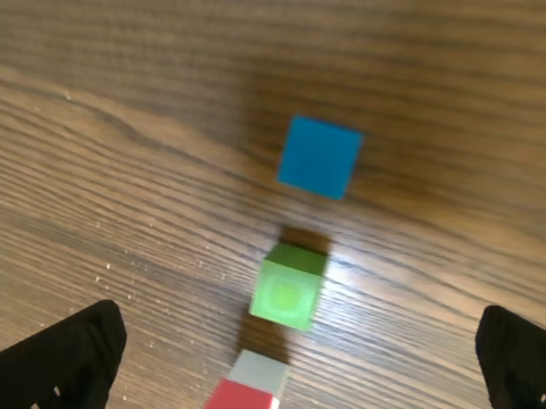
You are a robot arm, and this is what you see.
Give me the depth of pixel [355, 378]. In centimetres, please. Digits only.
18.1
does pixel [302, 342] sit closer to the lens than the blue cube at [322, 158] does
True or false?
false
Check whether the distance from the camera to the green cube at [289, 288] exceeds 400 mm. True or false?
false
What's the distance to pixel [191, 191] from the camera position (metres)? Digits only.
0.186
